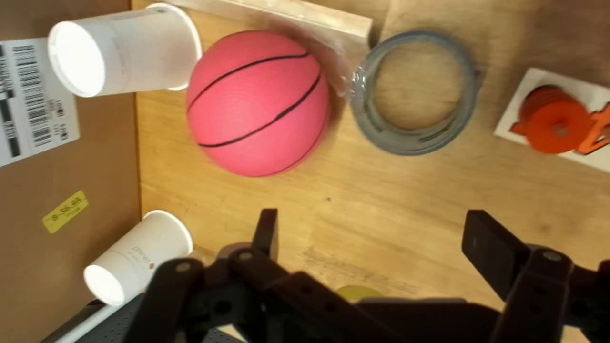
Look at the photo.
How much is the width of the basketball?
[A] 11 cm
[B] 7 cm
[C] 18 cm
A

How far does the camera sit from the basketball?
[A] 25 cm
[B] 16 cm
A

